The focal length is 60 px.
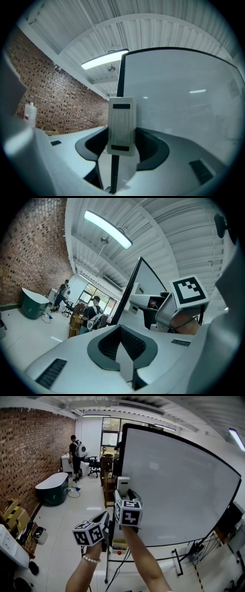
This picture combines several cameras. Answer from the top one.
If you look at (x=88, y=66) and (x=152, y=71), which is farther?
(x=88, y=66)

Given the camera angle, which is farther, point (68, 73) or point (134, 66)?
point (68, 73)

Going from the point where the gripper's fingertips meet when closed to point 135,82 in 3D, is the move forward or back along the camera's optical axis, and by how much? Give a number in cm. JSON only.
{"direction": "forward", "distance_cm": 6.1}

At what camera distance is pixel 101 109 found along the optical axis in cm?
314.9

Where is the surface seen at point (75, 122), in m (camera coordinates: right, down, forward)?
(-1.555, 0.896, 1.569)

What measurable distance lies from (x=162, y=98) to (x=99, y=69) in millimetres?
2208

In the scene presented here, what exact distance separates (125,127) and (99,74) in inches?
95.51

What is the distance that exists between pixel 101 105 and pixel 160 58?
11.140ft

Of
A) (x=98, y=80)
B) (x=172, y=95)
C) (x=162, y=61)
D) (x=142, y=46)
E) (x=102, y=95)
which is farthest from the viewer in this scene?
(x=102, y=95)

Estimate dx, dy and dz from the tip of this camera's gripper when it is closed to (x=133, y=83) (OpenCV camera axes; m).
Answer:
(0.043, -0.091, 0.062)

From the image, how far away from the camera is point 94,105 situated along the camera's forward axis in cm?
261.5

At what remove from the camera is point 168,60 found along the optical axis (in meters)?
0.16

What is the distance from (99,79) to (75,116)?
179.1cm

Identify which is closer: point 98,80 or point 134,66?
point 134,66

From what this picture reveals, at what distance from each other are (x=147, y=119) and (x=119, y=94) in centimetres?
9.9

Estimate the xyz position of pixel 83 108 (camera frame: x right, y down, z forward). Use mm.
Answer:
(-1450, 472, 2005)

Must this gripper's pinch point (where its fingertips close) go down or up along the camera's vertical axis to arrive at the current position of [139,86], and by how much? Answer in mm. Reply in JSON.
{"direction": "up", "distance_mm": 81}

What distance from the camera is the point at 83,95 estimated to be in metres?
1.98

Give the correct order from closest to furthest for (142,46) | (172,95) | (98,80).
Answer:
(172,95)
(142,46)
(98,80)

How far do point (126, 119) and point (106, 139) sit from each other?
2.07 inches

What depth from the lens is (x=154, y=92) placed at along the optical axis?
141mm

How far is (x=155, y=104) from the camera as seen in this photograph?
0.430 feet

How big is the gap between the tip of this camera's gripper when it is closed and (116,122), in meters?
0.01

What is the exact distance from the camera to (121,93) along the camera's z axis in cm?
16.5

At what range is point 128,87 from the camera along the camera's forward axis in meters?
0.17

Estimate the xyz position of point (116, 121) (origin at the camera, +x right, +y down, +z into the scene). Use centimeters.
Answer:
(-0.8, 4.4, 9.9)

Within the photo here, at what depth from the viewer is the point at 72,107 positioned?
1.53 metres
